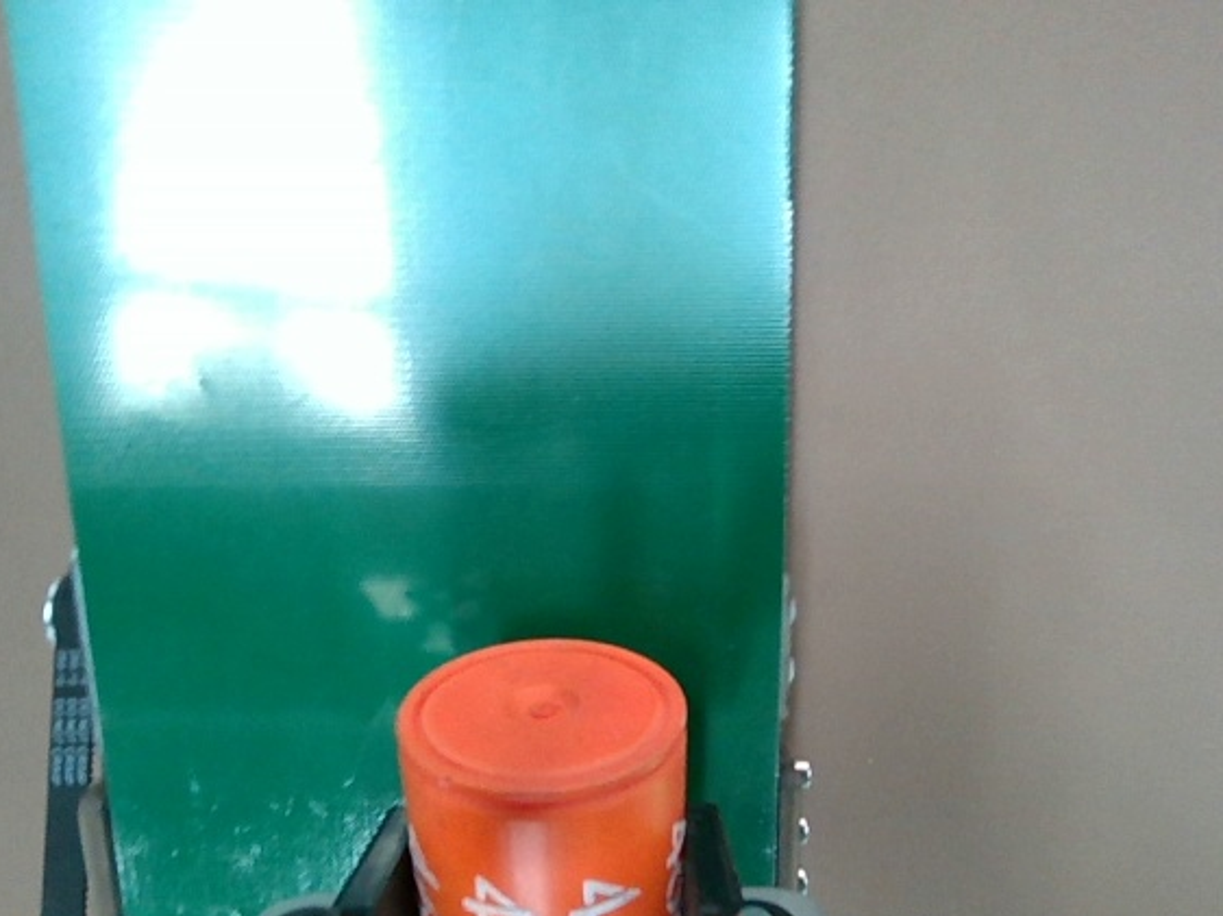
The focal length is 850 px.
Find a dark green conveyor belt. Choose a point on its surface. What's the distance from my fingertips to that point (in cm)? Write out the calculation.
Where the fingertips would meet: at (554, 850), depth: about 16.4 cm
Dark green conveyor belt: at (427, 436), depth: about 17.2 cm
Ahead = object depth - fingertip depth = 17.2 - 16.4 = 0.8 cm
Right of the fingertips: about -2.6 cm
Down from the fingertips: about -8.2 cm
Straight-line distance = sqrt(ahead^2 + right^2 + down^2) = sqrt(0.8^2 + (-2.6)^2 + (-8.2)^2) = 8.6 cm
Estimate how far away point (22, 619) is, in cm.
24.8
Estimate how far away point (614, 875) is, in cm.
12.1
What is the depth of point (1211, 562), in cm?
25.8
